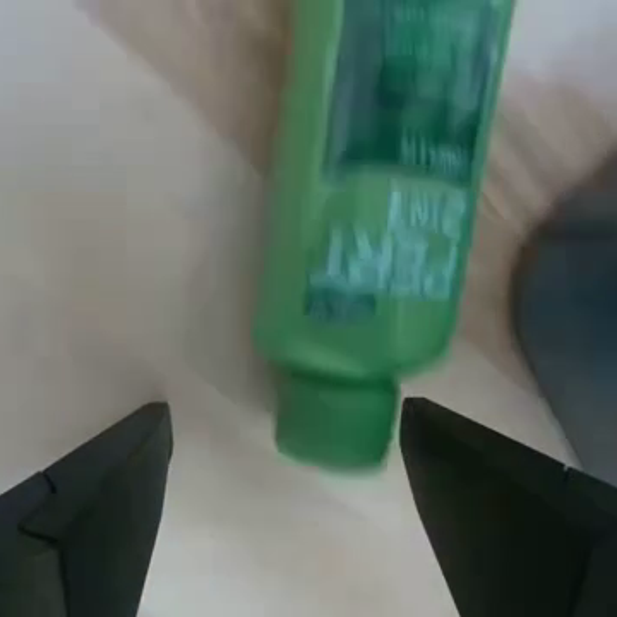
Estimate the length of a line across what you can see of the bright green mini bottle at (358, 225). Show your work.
Actual size: about 3.8 cm
Opposite edges: (271, 215), (470, 239)
Size in the image = sqrt((470 - 271)^2 + (239 - 215)^2) = 200 px
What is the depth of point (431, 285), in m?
0.10
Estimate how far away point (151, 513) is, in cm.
8.9
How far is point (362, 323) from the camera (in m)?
0.10
